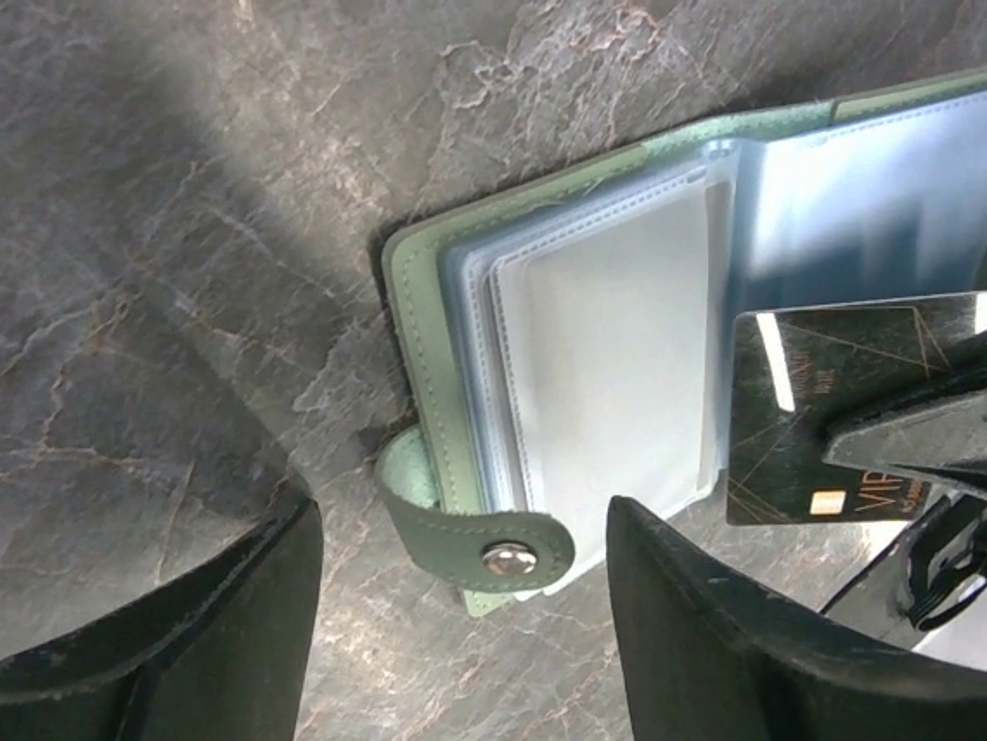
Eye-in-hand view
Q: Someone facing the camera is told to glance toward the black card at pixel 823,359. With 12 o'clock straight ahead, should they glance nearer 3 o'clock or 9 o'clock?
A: 9 o'clock
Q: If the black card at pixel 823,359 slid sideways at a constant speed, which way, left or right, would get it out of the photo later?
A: left
